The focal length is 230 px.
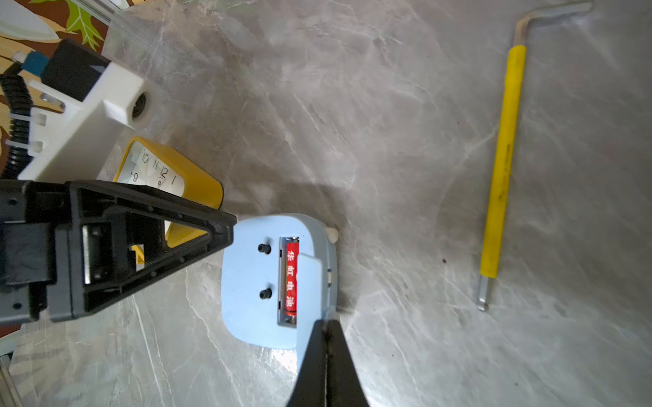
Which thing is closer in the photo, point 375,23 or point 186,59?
point 375,23

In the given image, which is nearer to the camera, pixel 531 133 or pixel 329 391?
pixel 329 391

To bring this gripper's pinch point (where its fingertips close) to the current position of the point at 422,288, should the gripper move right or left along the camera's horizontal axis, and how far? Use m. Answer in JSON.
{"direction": "right", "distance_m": 0.068}

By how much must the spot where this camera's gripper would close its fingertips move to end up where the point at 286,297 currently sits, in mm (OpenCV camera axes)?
(-28, 13, 68)

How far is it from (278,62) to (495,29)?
0.20m

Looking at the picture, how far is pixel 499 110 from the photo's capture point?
15.5 centimetres

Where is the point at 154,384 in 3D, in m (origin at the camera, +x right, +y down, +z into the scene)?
(-0.197, 0.196, 0.264)

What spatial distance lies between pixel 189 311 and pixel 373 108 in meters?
0.28

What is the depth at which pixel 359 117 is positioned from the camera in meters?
0.20

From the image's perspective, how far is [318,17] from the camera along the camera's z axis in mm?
237

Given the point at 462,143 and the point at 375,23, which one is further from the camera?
the point at 375,23

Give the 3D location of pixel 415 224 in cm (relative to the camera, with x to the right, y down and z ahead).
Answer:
(6.7, 1.5, 16.8)

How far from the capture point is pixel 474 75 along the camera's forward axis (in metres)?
0.17

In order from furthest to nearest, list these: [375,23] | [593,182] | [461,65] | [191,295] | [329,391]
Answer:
[191,295] > [375,23] > [461,65] > [593,182] > [329,391]

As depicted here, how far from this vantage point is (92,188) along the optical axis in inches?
4.66

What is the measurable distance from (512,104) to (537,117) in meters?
0.02

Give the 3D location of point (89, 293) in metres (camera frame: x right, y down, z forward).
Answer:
(-0.121, 0.044, 0.118)

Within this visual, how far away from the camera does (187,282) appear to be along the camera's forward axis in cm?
26.5

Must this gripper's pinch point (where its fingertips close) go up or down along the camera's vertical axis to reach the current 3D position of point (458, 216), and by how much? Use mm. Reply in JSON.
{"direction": "up", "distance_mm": 42}

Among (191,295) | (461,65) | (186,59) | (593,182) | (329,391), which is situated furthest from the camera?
(186,59)

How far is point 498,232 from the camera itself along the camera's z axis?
0.14 m

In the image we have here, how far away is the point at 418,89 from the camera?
181 mm

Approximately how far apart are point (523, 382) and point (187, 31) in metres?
0.51

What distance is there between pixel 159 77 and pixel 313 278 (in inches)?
16.76

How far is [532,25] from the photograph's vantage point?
153mm

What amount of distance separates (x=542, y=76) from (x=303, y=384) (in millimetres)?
209

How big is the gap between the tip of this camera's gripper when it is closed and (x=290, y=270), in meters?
0.07
